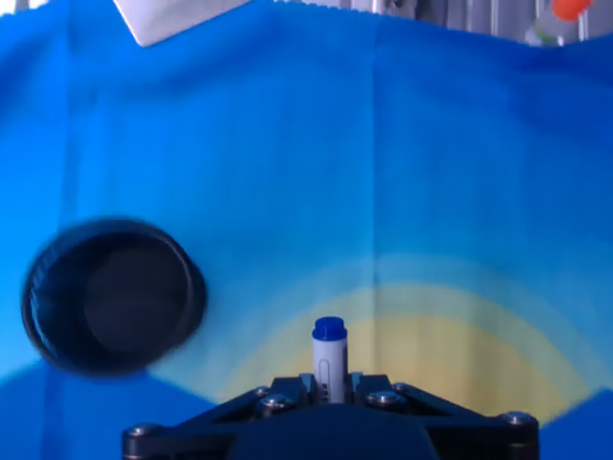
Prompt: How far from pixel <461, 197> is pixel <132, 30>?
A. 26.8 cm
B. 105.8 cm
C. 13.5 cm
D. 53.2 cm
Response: A

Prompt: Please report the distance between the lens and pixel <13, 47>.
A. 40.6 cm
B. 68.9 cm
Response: A

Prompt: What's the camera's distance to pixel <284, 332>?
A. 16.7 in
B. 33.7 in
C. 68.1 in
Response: A

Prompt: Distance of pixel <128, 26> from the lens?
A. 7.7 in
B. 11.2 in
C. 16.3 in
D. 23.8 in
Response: C

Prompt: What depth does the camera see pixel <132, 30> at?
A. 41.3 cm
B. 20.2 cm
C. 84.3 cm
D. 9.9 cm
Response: A

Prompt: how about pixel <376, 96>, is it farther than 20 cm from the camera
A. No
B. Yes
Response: B

